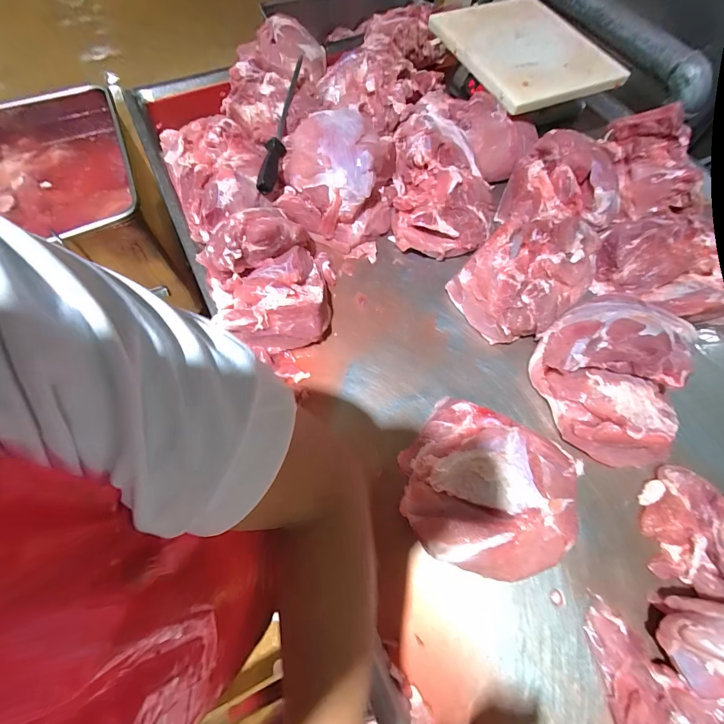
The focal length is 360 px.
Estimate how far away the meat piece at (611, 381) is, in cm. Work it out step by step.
Edges: (613, 296), (613, 467)
Real size: about 27.0 cm
Size in pixels = 467 - 296 = 171 px
Depth = focal length * real size / size in pixels = 360 * 27.0 / 171 = 56.8 cm
